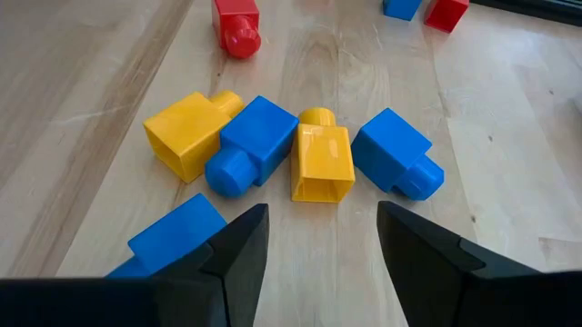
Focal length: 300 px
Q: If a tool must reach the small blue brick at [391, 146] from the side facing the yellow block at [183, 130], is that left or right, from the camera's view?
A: left
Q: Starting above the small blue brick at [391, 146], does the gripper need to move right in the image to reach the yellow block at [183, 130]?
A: no
